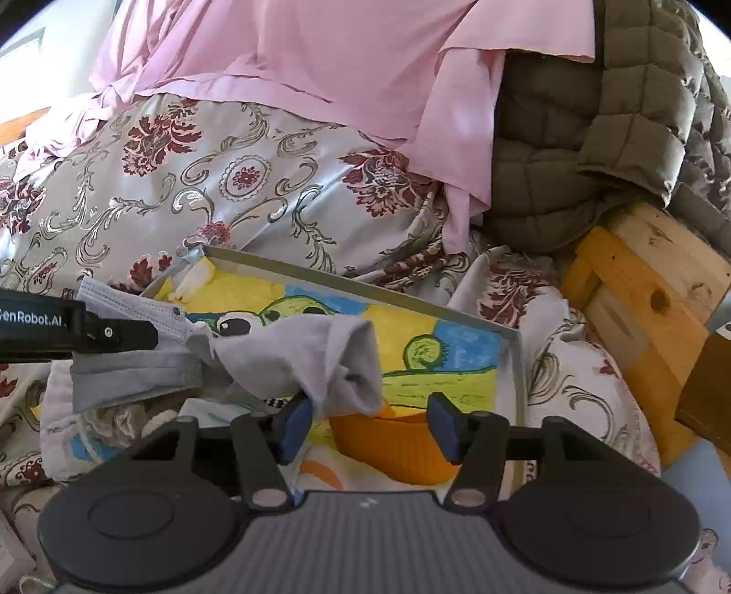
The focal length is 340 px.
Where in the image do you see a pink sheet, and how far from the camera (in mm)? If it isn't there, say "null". (320, 60), 593 mm
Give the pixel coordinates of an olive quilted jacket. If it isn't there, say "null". (571, 137)
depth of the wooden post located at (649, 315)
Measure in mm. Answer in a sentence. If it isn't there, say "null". I'd say 272 mm.
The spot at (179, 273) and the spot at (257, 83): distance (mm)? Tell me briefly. ~393 mm
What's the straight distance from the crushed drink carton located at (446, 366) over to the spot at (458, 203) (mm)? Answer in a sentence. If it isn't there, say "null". null
